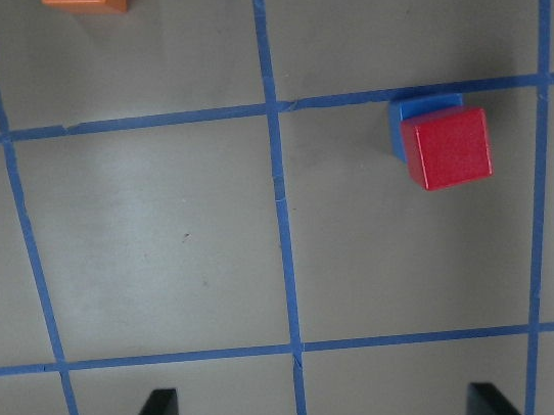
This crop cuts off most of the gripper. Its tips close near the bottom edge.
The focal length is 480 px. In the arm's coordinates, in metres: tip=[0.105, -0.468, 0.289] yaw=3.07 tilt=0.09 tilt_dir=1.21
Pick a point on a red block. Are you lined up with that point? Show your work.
Red block: at (447, 140)
Where the gripper would land: (305, 223)
Gap right in the picture ~ 0.100 m
Gap up in the picture ~ 0.078 m
Picture right, in the arm's axes = (cos(yaw), sin(yaw)) = (cos(3.07), sin(3.07)) = (-0.997, 0.072)
Picture up, in the arm's axes = (-sin(yaw), cos(yaw)) = (-0.072, -0.997)
Move = gap right * picture right + gap up * picture up = 0.100 * (-0.997, 0.072) + 0.078 * (-0.072, -0.997) = (-0.105, -0.071) m
Goal = tip + move = (0.105, -0.468) + (-0.105, -0.071) = (0.000, -0.539) m
Length of the move = sqrt((-0.105)**2 + (-0.071)**2) = 0.127 m
Lined up (within 0.02 m)? 0.127 >= 0.02, so no
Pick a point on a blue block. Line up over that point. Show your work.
Blue block: at (401, 109)
Where the gripper would land: (305, 223)
Gap right in the picture ~ 0.077 m
Gap up in the picture ~ 0.102 m
Picture right, in the arm's axes = (cos(yaw), sin(yaw)) = (cos(3.07), sin(3.07)) = (-0.997, 0.072)
Picture up, in the arm's axes = (-sin(yaw), cos(yaw)) = (-0.072, -0.997)
Move = gap right * picture right + gap up * picture up = 0.077 * (-0.997, 0.072) + 0.102 * (-0.072, -0.997) = (-0.084, -0.096) m
Goal = tip + move = (0.105, -0.468) + (-0.084, -0.096) = (0.021, -0.564) m
Length of the move = sqrt((-0.084)**2 + (-0.096)**2) = 0.128 m
Lined up to begin with (within 0.02 m)? 0.128 >= 0.02, so no
